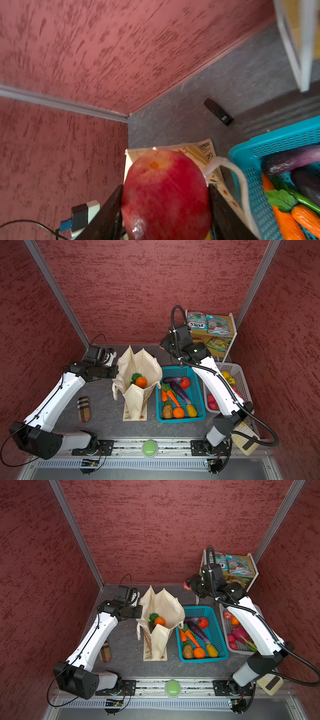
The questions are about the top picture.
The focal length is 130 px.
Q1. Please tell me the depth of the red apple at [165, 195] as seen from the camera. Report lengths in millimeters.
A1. 72 millimeters

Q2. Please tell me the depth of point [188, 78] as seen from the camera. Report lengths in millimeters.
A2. 575 millimeters

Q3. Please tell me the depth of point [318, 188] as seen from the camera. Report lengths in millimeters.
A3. 251 millimeters

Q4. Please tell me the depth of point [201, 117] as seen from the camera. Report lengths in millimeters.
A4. 500 millimeters

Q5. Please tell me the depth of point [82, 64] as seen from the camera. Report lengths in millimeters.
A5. 472 millimeters

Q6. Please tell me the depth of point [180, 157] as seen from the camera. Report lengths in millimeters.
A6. 90 millimeters

